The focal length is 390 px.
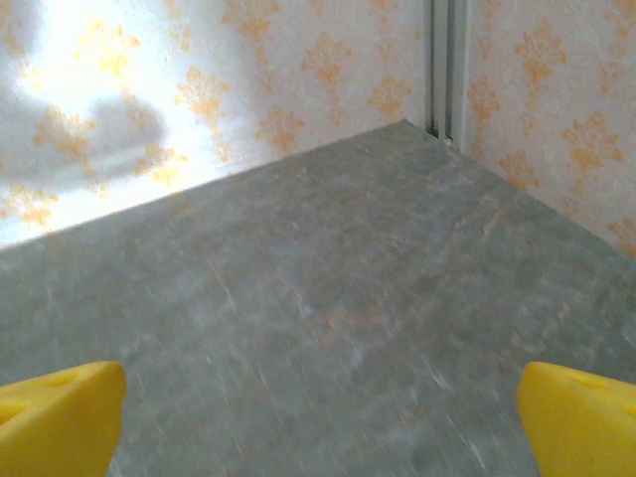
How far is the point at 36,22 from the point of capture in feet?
1.110

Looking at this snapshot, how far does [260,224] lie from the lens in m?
0.376

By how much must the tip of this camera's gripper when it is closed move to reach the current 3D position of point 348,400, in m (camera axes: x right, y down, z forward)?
(0.015, 0.060, 0.128)

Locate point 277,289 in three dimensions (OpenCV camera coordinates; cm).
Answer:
(-3.4, 4.2, 30.2)

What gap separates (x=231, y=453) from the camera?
0.687 feet

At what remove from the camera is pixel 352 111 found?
479 mm

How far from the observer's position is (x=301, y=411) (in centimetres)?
22.1

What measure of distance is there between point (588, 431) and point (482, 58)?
436 millimetres

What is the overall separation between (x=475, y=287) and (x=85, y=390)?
0.247m

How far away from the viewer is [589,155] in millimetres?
333

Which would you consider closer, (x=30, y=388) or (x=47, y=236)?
(x=30, y=388)

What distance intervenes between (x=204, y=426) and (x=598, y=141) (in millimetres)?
367

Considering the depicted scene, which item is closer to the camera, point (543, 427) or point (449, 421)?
point (543, 427)

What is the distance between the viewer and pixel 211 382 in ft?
0.808

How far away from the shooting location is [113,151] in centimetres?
41.4

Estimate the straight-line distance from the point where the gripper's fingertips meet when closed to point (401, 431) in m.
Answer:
0.136

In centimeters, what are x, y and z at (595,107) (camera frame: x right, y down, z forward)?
(22.2, -10.4, 31.2)

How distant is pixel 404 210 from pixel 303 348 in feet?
0.539

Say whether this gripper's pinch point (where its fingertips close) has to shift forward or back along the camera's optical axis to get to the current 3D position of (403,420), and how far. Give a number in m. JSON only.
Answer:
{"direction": "forward", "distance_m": 0.115}

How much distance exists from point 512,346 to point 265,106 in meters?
0.348

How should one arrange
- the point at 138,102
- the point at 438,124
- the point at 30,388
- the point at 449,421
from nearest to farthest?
the point at 30,388 → the point at 449,421 → the point at 138,102 → the point at 438,124

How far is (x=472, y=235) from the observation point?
314 millimetres

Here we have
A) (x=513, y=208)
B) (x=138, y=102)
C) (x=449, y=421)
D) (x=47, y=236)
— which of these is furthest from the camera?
(x=47, y=236)

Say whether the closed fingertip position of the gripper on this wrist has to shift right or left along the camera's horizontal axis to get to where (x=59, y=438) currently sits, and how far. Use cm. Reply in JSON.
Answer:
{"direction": "left", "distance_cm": 4.9}

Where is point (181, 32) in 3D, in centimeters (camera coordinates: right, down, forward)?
(-13.7, -19.8, 37.6)

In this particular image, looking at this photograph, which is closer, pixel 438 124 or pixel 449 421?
pixel 449 421

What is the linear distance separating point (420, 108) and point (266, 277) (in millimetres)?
327
